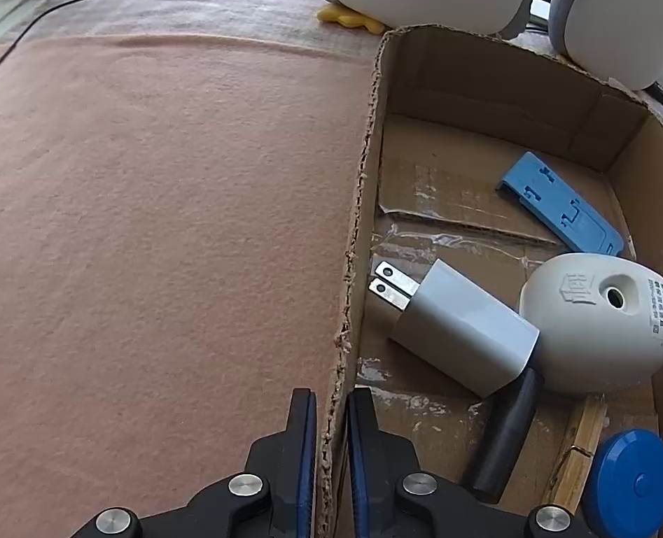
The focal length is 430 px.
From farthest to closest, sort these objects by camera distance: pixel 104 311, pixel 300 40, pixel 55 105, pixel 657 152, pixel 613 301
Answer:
pixel 300 40 → pixel 55 105 → pixel 657 152 → pixel 104 311 → pixel 613 301

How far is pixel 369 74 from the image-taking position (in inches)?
10.58

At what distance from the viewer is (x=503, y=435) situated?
0.434ft

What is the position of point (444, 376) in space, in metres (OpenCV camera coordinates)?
(0.044, 0.041, 0.159)

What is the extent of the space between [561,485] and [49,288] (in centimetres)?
23.0

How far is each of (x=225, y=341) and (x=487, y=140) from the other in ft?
0.602

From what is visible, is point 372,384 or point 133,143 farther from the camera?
point 133,143

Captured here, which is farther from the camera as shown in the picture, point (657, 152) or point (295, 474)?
point (657, 152)

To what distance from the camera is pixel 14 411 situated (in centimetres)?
13.8

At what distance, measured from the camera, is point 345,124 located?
0.238 meters

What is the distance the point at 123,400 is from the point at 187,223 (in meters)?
0.086

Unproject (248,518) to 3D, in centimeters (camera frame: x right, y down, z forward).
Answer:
(-1.6, 4.7, 7.0)

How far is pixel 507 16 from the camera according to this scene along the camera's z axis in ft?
0.931

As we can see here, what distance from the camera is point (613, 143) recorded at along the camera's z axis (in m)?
0.218

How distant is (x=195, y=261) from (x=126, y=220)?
4.5 centimetres

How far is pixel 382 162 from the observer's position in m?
0.212

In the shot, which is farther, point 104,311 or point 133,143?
point 133,143

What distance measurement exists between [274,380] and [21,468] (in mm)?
114

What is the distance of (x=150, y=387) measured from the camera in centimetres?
15.2

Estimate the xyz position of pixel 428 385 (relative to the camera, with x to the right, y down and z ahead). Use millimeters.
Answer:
(37, 44, 157)

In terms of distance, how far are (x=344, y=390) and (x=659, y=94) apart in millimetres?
473

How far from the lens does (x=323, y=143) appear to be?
0.228m

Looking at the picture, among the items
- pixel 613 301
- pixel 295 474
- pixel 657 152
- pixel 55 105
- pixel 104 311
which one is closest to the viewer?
pixel 295 474
